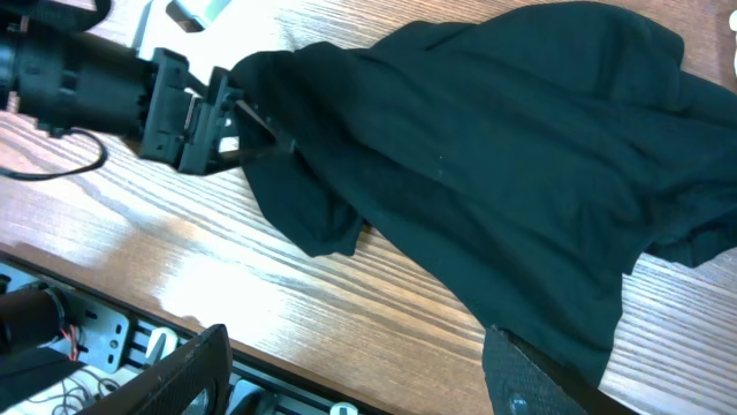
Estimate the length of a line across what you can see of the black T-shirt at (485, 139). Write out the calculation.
Physical size ≈ 40.9 cm
Endpoints: (293, 51), (726, 250)
Size in the image = √((726 − 293)² + (250 − 51)²) = 477 px
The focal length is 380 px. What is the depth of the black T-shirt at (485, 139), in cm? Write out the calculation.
Depth = focal length × physical size ÷ size in the image = 380 × 40.9 ÷ 477 = 32.6 cm
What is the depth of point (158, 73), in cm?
21.9
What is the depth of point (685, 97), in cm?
30.2
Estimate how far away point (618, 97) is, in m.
0.30
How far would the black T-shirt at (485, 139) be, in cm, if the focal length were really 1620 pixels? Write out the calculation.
Depth = focal length × physical size ÷ size in the image = 1620 × 40.9 ÷ 477 = 138.9 cm
